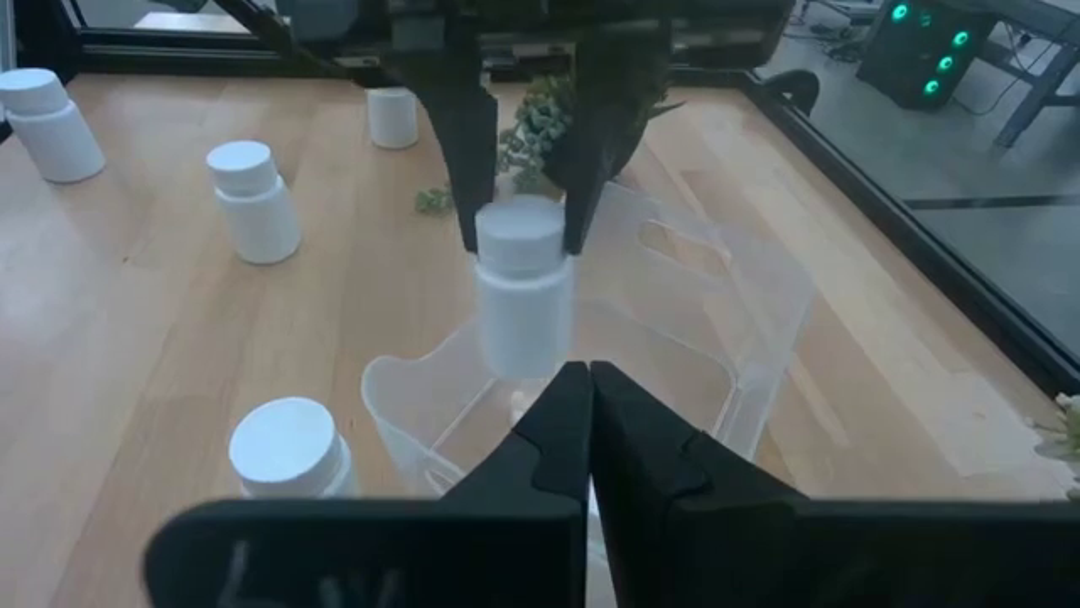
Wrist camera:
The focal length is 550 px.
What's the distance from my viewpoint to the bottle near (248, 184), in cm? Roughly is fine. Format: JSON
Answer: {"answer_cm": 33}
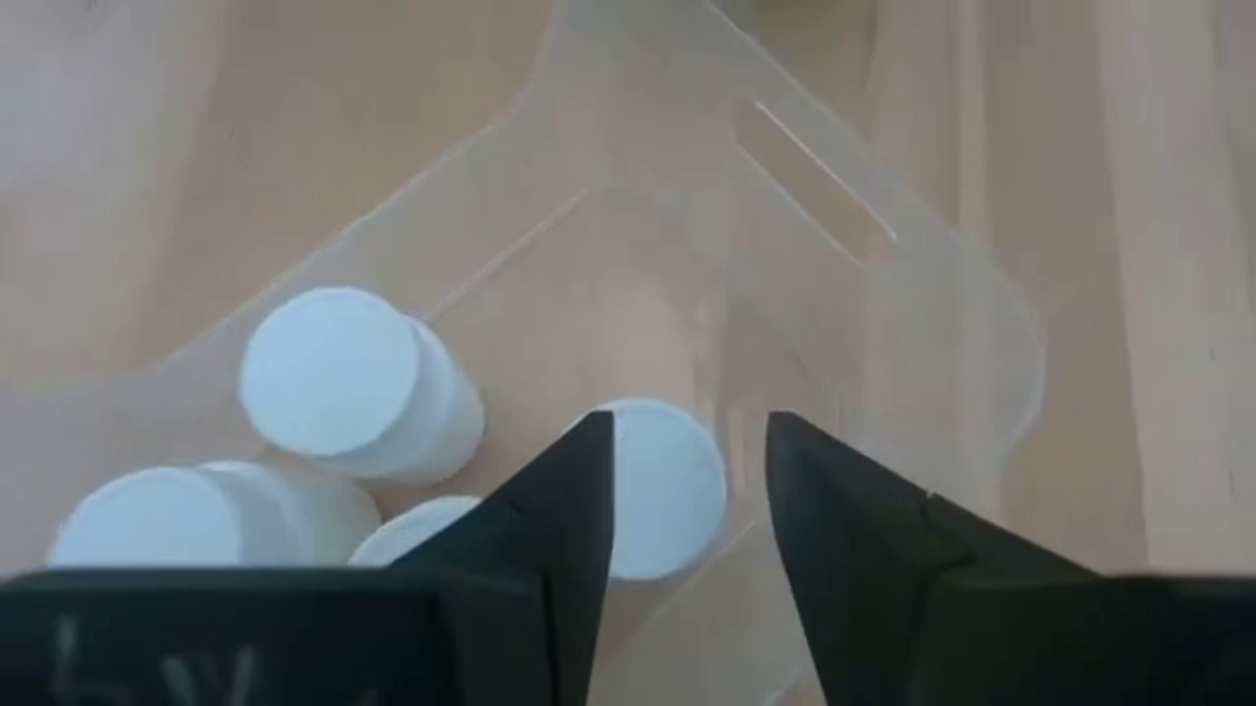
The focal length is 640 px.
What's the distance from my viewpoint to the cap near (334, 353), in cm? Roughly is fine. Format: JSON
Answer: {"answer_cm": 13}
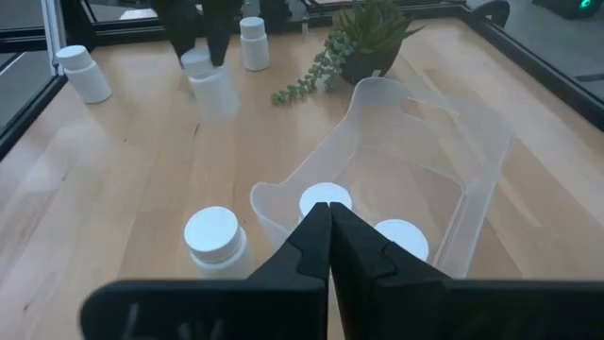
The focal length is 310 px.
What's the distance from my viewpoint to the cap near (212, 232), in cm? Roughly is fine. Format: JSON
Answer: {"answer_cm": 20}
